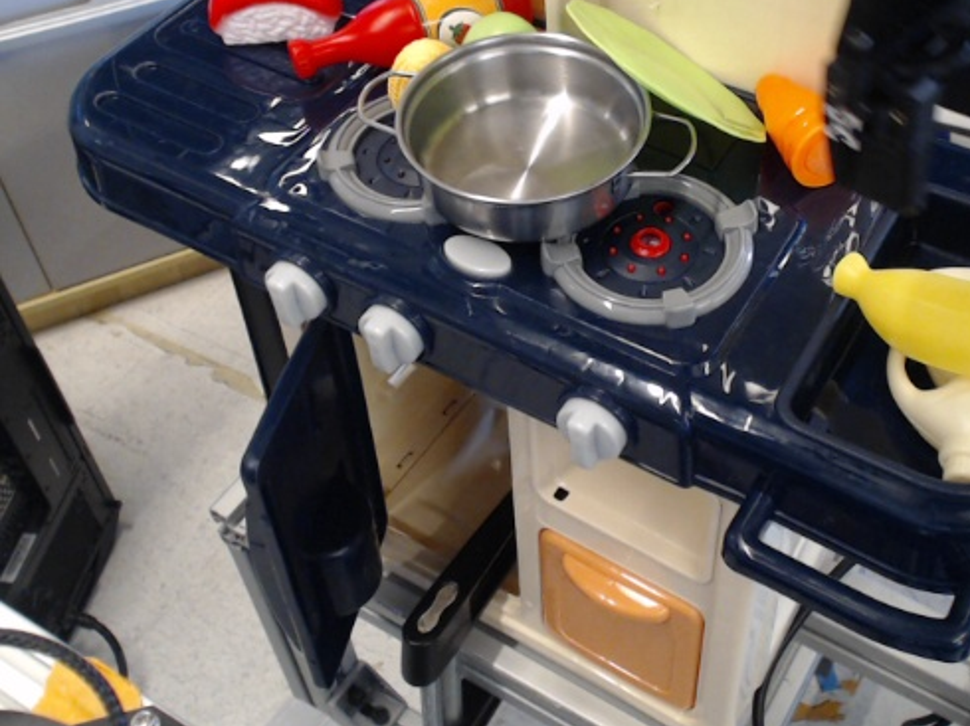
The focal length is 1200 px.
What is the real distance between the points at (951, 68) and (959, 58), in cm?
0.5
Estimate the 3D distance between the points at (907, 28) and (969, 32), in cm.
7.7
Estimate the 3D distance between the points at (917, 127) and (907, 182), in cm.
2.2
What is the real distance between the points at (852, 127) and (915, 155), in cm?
2.5
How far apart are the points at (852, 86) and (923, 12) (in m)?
0.03
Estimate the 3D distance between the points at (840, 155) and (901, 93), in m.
0.04
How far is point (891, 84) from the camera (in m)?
0.31
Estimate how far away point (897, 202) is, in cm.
34.0
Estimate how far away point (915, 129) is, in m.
0.32
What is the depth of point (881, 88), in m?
0.31
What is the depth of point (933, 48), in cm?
32.9
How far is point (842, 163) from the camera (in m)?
0.35
